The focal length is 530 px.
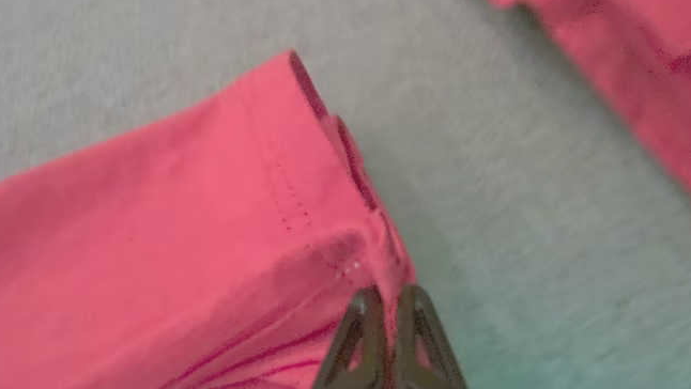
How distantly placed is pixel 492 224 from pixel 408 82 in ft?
0.187

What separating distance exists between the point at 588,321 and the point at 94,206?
12.7 centimetres

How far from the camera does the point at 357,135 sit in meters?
0.161

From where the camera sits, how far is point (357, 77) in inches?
6.86

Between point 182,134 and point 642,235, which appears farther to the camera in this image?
point 182,134

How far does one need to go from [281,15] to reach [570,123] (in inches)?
4.34

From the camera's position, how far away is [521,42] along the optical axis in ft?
0.554

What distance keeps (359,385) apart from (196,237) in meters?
0.067

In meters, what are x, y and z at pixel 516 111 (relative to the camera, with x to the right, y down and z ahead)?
(0.050, -0.024, 0.154)

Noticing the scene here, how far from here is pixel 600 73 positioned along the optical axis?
136 mm

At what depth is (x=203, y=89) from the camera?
0.185 meters

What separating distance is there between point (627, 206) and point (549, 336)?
0.041 m

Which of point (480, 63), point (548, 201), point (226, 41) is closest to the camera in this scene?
point (548, 201)

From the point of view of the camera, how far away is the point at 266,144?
0.136 m

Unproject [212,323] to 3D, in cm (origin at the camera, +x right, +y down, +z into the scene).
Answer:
(-2.8, 2.7, 11.1)

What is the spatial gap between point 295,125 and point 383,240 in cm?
4.1

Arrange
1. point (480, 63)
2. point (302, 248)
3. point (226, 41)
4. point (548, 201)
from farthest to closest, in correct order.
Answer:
point (226, 41)
point (480, 63)
point (548, 201)
point (302, 248)

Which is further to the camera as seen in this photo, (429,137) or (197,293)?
(429,137)

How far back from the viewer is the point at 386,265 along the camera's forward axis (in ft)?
0.358

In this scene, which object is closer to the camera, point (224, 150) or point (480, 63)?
point (224, 150)

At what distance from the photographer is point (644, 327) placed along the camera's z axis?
0.376ft

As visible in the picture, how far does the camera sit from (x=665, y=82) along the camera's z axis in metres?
0.122

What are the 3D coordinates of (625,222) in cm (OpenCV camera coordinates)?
(7.1, 0.7, 12.9)
